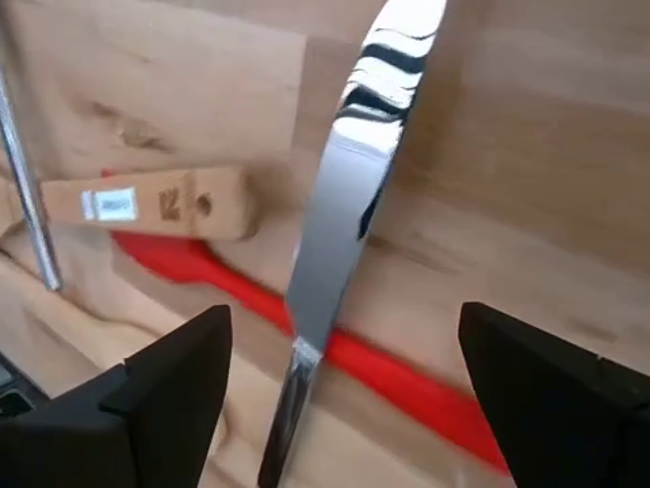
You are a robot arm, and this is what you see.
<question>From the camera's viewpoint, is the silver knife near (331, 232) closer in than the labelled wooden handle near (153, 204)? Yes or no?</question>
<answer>yes</answer>
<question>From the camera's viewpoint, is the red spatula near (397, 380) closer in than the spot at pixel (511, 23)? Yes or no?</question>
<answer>no</answer>
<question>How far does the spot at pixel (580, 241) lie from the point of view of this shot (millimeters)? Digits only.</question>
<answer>105</answer>
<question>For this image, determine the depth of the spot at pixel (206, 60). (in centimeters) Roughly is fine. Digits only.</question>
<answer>15</answer>
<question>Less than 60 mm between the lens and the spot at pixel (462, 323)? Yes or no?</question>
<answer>no</answer>
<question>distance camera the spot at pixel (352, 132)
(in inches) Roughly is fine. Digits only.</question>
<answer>5</answer>
